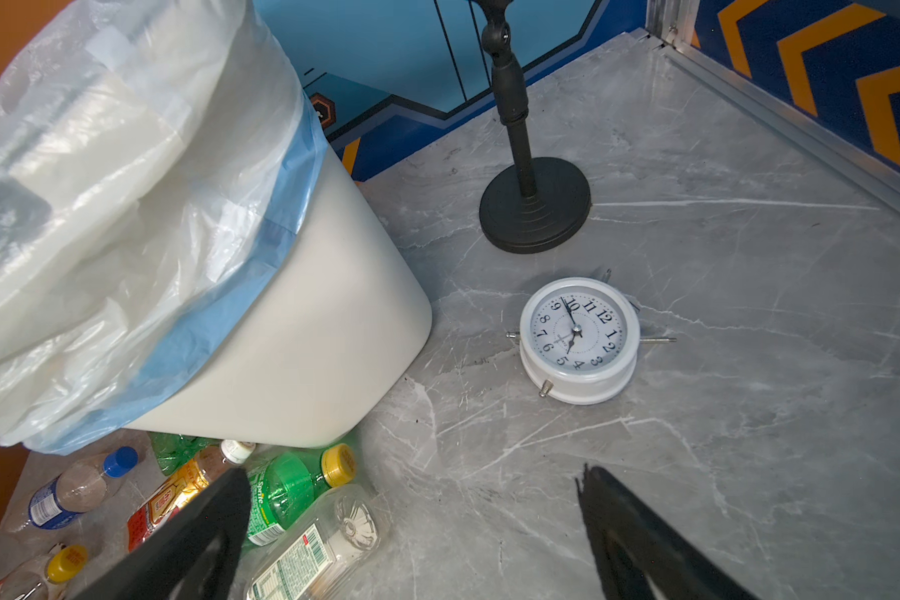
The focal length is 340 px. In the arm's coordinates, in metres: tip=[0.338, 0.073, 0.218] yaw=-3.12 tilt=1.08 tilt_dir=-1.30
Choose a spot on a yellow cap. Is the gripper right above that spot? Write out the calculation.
Yellow cap: pixel (340, 466)
Spot straight below the gripper: (530, 504)
Offset right in the image: about -0.145 m
Offset up in the image: about 0.028 m
Image right, in the arm's axes = (cos(yaw), sin(yaw)) = (cos(-3.12), sin(-3.12)) = (-1.000, -0.022)
Image up, in the arm's axes = (-sin(yaw), cos(yaw)) = (0.022, -1.000)
Move = offset right * image right + offset up * image up = -0.145 * (-1.000, -0.022) + 0.028 * (0.022, -1.000) = (0.146, -0.025) m
New position = tip + move = (0.338, 0.073) + (0.146, -0.025) = (0.484, 0.048) m
Length of the move = sqrt(0.146^2 + (-0.025)^2) = 0.148 m
Lined up (within 0.02 m)? 0.148 >= 0.02, so no
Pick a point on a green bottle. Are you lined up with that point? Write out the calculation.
Green bottle: pixel (290, 481)
Spot straight below the gripper: (530, 504)
Offset right in the image: about -0.189 m
Offset up in the image: about 0.019 m
Image right, in the arm's axes = (cos(yaw), sin(yaw)) = (cos(-3.12), sin(-3.12)) = (-1.000, -0.022)
Image up, in the arm's axes = (-sin(yaw), cos(yaw)) = (0.022, -1.000)
Move = offset right * image right + offset up * image up = -0.189 * (-1.000, -0.022) + 0.019 * (0.022, -1.000) = (0.189, -0.015) m
New position = tip + move = (0.338, 0.073) + (0.189, -0.015) = (0.527, 0.058) m
Length of the move = sqrt(0.189^2 + (-0.015)^2) = 0.190 m
Lined up (within 0.02 m)? 0.190 >= 0.02, so no
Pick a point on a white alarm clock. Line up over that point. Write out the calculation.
White alarm clock: pixel (581, 322)
Spot straight below the gripper: (530, 504)
Offset right in the image: about 0.064 m
Offset up in the image: about 0.111 m
Image right, in the arm's axes = (cos(yaw), sin(yaw)) = (cos(-3.12), sin(-3.12)) = (-1.000, -0.022)
Image up, in the arm's axes = (-sin(yaw), cos(yaw)) = (0.022, -1.000)
Move = offset right * image right + offset up * image up = 0.064 * (-1.000, -0.022) + 0.111 * (0.022, -1.000) = (-0.062, -0.112) m
New position = tip + move = (0.338, 0.073) + (-0.062, -0.112) = (0.276, -0.039) m
Length of the move = sqrt((-0.062)^2 + (-0.112)^2) = 0.128 m
Lined up before the move (within 0.02 m)? 0.128 >= 0.02, so no
